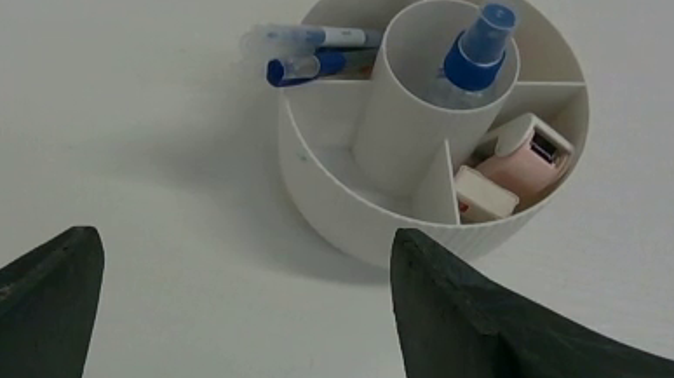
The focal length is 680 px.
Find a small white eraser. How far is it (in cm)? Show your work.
Pixel: (483, 201)
Edges: (457, 194), (514, 194)
Size in pixels = 514 - 457 = 57 px
True size ≈ 2.7 cm
Distance from the camera = focal length × true size / size in pixels = 680 × 2.7 / 57 = 32.2 cm
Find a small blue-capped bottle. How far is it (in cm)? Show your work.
Pixel: (464, 86)
Edges: (454, 108), (506, 4)
Size in pixels = √((506 - 454)² + (108 - 4)²) = 116 px
True size ≈ 5.0 cm
Distance from the camera = focal length × true size / size in pixels = 680 × 5.0 / 116 = 29.3 cm
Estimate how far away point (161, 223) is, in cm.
38.0
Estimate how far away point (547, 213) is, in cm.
39.2
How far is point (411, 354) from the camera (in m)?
0.128
